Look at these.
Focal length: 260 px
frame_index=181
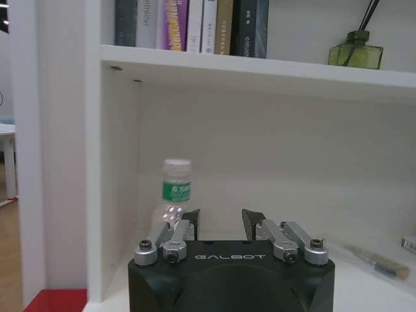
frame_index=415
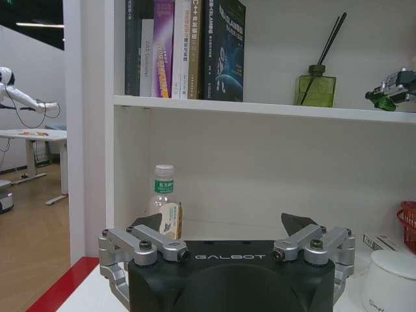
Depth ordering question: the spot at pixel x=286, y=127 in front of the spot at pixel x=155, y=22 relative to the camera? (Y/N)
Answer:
N.
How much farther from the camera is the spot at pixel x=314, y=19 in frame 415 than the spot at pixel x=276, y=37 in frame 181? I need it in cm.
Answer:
12.2 cm.
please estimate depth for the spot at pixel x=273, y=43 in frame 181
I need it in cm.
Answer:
Approximately 51.7 cm.
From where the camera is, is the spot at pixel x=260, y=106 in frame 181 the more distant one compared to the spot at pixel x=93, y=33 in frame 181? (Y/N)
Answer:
Y.
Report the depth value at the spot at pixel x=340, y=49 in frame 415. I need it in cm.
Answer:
Approximately 64.5 cm.
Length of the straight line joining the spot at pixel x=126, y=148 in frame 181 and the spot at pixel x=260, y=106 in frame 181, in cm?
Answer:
Approximately 28.7 cm.
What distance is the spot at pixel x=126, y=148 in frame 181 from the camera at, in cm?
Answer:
Approximately 43.0 cm.
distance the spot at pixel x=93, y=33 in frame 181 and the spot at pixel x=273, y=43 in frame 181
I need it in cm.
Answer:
Approximately 36.0 cm.
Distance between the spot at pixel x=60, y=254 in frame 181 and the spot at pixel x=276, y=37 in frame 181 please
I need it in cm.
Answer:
Approximately 66.6 cm.
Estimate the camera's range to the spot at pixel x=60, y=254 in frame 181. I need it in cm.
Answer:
Approximately 57.8 cm.
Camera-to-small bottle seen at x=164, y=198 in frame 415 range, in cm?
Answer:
Approximately 52.8 cm.
